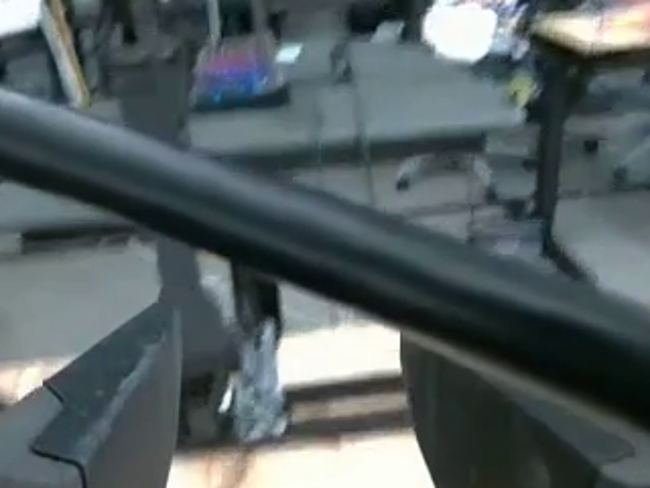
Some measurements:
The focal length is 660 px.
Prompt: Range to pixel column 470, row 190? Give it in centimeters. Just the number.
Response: 306.6

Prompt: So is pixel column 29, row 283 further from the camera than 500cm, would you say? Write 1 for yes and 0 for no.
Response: 0

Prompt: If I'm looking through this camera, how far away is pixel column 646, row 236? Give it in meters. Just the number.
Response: 2.643

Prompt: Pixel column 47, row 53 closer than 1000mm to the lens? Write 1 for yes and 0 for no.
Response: 0

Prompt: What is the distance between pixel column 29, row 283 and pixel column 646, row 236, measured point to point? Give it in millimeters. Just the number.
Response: 2390

